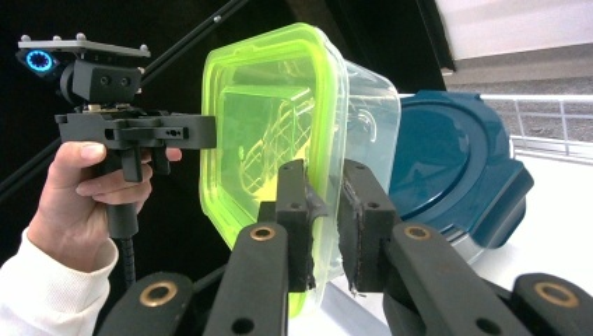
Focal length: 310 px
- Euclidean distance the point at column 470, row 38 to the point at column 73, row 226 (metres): 2.0
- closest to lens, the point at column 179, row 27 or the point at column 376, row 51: point at column 179, row 27
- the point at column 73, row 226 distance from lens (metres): 0.3
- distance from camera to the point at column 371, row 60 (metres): 1.5
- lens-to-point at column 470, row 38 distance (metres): 1.7
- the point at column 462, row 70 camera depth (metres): 1.9
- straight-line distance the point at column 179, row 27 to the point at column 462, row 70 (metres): 1.6
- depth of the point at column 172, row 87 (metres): 1.1
